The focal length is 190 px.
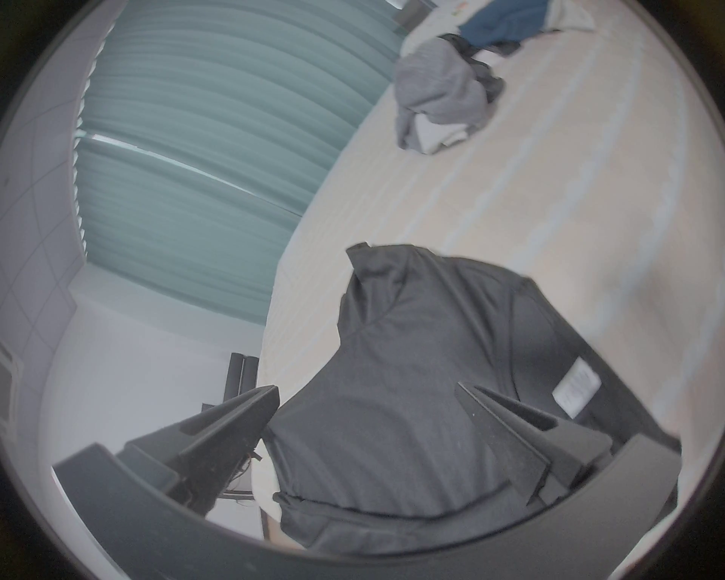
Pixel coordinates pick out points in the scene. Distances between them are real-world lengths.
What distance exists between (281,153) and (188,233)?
109.5 cm

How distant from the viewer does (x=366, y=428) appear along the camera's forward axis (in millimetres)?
198

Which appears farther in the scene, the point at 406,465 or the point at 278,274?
the point at 278,274

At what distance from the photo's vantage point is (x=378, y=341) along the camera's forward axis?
0.781ft

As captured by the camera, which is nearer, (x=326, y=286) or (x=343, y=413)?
(x=343, y=413)

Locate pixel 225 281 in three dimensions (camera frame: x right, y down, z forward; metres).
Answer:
(-1.457, -0.100, 1.820)

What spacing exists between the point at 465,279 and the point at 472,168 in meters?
0.151

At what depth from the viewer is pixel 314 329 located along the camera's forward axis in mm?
443

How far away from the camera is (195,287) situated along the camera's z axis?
1.748 metres

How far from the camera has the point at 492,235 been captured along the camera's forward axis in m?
0.163

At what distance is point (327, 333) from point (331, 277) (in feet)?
0.440

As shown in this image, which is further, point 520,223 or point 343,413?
point 343,413

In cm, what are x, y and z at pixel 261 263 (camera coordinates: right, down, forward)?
(-98.3, -26.0, 176.5)

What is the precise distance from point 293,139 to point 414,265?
4.561 ft

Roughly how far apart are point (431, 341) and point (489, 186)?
7.05 inches

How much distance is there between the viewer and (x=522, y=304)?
123mm

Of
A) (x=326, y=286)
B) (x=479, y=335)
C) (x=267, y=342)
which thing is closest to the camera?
(x=479, y=335)

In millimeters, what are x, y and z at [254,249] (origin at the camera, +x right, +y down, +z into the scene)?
(-989, -373, 1637)

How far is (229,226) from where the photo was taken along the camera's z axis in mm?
1421

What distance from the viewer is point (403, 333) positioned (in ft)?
0.695

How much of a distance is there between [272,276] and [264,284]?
0.149 m

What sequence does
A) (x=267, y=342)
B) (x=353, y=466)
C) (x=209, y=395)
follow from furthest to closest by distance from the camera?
(x=209, y=395) > (x=267, y=342) > (x=353, y=466)

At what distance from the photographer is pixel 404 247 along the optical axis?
9.08 inches
